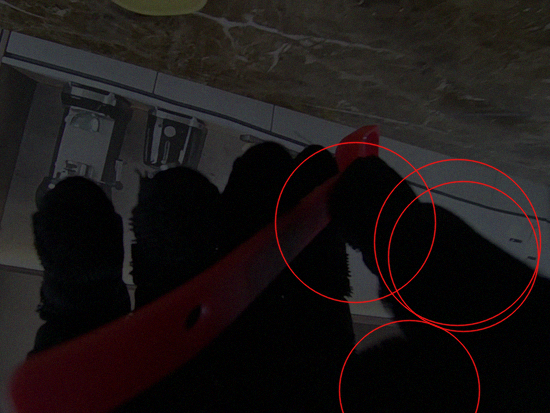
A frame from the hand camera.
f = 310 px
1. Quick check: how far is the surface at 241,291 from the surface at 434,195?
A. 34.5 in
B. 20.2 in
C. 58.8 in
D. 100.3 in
A.
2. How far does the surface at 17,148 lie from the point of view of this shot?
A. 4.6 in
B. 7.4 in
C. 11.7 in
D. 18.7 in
D.
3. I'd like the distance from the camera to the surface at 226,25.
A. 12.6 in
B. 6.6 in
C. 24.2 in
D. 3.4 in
A.
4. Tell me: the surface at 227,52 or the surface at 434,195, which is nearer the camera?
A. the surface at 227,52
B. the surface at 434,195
A.
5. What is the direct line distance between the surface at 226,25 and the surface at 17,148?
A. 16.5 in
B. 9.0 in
A.
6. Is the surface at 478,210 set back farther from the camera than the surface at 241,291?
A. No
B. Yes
B.
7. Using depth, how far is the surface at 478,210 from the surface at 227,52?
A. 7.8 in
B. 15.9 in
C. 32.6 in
C.
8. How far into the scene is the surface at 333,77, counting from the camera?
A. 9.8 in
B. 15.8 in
B.
